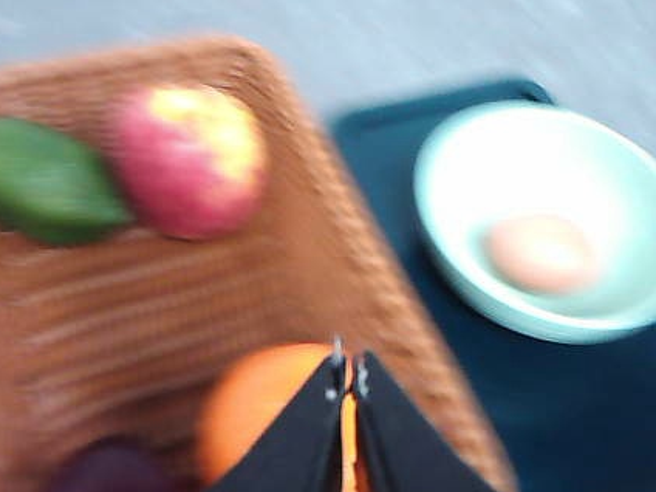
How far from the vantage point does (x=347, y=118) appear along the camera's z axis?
0.456m

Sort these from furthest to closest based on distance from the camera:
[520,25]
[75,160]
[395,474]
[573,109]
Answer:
[520,25] > [573,109] > [75,160] > [395,474]

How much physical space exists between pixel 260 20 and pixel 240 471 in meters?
0.464

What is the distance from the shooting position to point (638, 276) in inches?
14.57

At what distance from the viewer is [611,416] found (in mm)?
358

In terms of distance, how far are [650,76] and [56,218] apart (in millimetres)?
428

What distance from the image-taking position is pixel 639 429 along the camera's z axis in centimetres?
35.5

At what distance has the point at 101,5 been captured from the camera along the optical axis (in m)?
0.500

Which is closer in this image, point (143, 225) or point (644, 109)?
point (143, 225)

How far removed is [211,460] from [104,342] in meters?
0.100

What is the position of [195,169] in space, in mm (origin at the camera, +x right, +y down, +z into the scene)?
(-62, -36, 331)

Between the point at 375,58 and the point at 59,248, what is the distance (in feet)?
0.842

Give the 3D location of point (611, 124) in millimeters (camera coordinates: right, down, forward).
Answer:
(200, -85, 485)

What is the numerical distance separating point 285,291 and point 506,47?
279mm

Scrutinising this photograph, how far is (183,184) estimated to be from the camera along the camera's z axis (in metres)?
0.333

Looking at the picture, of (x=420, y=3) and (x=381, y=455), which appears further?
(x=420, y=3)

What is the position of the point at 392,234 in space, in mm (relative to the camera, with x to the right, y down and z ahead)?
(38, -7, 411)

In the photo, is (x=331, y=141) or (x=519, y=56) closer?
(x=331, y=141)

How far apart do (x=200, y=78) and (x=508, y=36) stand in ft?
0.839

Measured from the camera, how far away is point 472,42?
0.520m

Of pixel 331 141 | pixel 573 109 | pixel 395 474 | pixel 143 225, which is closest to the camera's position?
pixel 395 474

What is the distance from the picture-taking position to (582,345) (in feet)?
1.252

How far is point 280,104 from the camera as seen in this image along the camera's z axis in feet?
1.235
